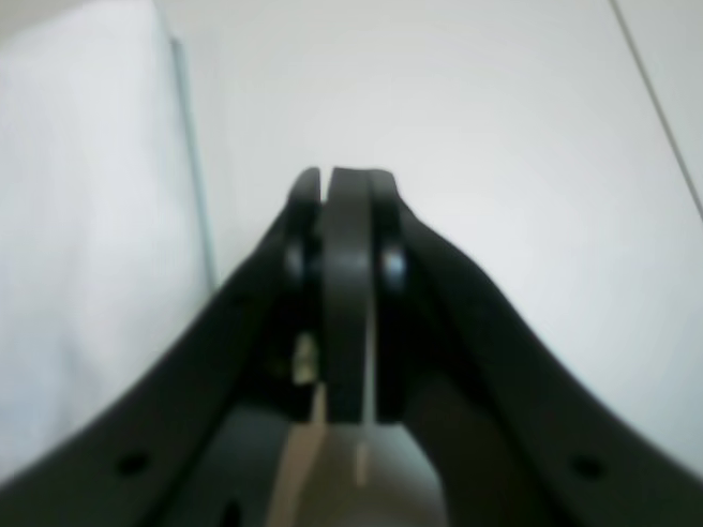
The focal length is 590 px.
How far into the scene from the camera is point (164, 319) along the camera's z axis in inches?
7.60

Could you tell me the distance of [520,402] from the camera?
66 mm

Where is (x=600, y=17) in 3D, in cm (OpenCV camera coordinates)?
(9.1, -8.9, 21.1)

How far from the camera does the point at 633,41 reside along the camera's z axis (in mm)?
210

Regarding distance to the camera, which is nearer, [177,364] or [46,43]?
[177,364]

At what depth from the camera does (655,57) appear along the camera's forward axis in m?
0.209

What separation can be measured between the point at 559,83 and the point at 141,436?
19.6cm

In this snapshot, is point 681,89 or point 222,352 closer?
point 222,352

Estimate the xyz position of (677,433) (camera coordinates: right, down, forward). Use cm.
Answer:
(11.0, 5.7, 19.5)

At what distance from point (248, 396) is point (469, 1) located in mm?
190

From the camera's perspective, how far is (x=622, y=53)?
20.9cm

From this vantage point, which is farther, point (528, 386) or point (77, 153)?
point (77, 153)

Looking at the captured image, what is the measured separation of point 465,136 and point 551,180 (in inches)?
1.35

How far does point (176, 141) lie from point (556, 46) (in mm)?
140

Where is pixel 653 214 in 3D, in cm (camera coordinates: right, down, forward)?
(10.5, -1.7, 20.3)

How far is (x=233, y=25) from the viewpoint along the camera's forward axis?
0.226 meters

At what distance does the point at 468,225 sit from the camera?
20.9 centimetres

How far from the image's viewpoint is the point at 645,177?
0.204 meters

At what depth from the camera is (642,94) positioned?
20.7cm

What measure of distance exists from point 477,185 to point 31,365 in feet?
0.530
